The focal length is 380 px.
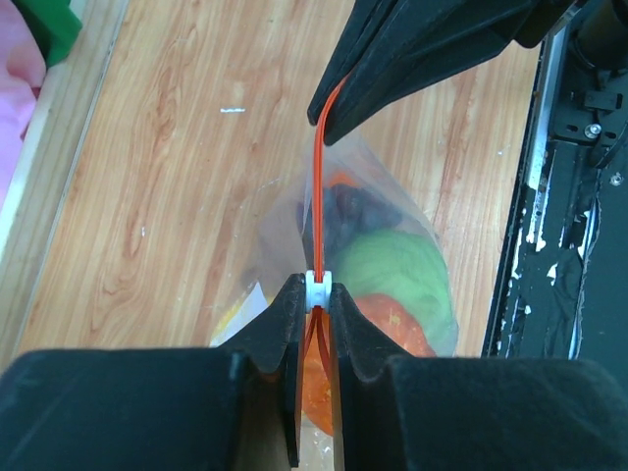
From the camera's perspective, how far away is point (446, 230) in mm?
368

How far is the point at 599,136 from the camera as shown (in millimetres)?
360

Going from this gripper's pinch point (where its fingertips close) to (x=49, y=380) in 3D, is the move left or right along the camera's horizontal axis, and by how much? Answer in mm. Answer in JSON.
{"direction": "left", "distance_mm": 22}

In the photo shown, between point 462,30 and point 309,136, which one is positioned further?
point 309,136

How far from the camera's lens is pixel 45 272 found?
39.5 cm

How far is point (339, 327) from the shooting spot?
9.5 centimetres

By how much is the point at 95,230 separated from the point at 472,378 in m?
0.44

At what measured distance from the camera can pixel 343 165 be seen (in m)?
0.38

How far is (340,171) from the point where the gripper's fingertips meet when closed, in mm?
247

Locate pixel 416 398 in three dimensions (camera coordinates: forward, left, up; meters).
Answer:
(0.032, -0.008, -0.013)

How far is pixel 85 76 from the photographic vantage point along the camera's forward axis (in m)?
0.39

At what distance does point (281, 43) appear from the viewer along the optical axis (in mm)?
405

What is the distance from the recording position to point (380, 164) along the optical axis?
0.38 metres

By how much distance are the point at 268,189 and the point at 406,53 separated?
11.07 inches

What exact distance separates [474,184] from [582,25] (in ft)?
0.61

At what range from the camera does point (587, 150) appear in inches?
14.39

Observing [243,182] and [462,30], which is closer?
[462,30]

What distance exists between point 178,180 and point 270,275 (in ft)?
0.46

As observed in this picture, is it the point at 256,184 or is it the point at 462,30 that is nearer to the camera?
the point at 462,30

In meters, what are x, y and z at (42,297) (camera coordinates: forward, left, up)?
(0.392, 0.287, -0.061)

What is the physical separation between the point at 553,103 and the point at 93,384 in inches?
17.56

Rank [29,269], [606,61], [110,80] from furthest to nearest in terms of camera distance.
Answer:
[110,80] → [29,269] → [606,61]

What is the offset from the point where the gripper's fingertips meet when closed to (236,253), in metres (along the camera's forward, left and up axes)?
(0.233, 0.082, 0.004)

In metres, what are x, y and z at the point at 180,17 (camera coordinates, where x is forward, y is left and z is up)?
(0.418, 0.154, 0.245)

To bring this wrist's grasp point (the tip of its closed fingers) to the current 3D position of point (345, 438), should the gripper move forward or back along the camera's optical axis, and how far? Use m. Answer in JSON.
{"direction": "back", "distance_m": 0.088}

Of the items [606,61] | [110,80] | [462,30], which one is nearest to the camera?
[462,30]

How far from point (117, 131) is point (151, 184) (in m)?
0.07
